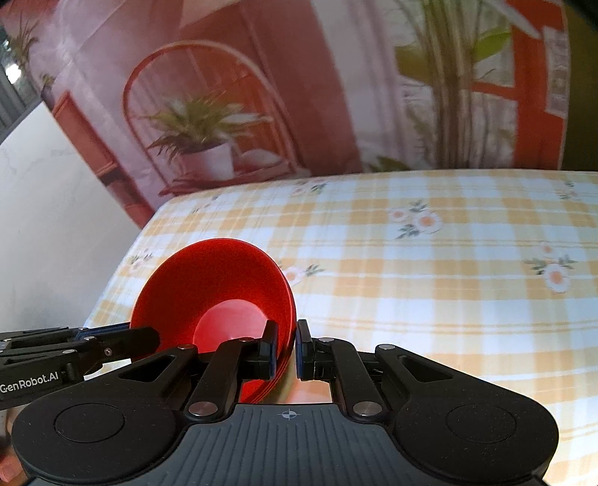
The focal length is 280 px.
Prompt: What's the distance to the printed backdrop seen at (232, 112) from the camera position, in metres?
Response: Around 0.467 metres.

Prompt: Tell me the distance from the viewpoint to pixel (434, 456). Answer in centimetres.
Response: Around 3.8 centimetres.

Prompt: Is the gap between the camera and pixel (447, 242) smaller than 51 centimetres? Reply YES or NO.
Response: YES

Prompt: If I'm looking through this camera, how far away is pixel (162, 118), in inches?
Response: Close to 20.2 inches.

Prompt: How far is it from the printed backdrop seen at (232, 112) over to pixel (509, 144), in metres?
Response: 0.495 metres or so.

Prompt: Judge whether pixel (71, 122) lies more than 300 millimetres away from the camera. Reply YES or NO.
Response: YES

